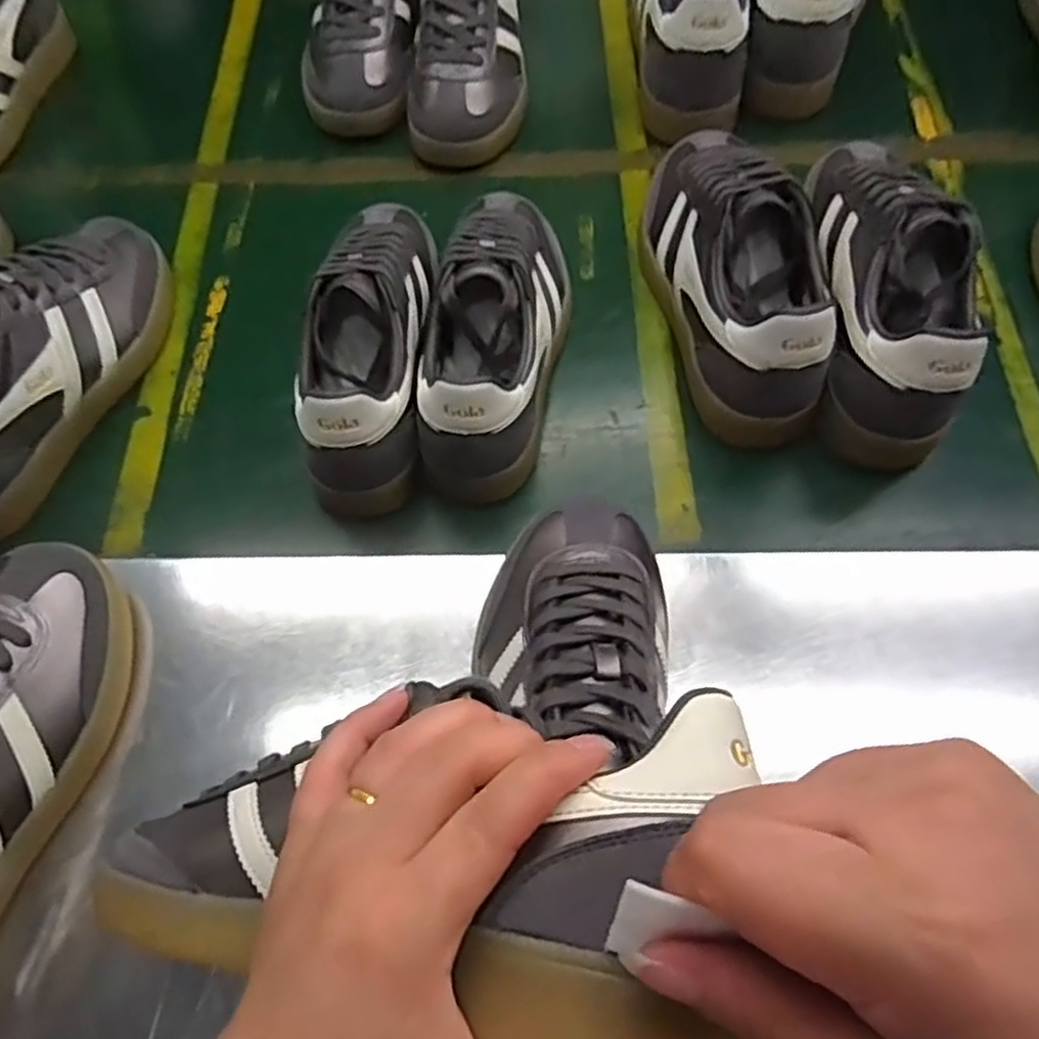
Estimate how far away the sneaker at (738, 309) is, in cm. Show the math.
Edge pixels: (696, 132), (774, 448)
Physical span across the line of sight ≈ 21.5 cm
Apparent span = √((774 - 696)² + (448 - 132)²) = 325 px
Focal length ≈ 750 px
Depth = focal length × physical span / apparent span = 750 × 21.5 / 325 = 49.6 cm
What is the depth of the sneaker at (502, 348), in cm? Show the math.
Edge pixels: (524, 197), (455, 501)
Physical span across the line of sight ≈ 20.2 cm
Apparent span = √((524 - 455)² + (501 - 197)²) = 312 px
Depth = focal length × physical span / apparent span = 750 × 20.2 / 312 = 48.6 cm
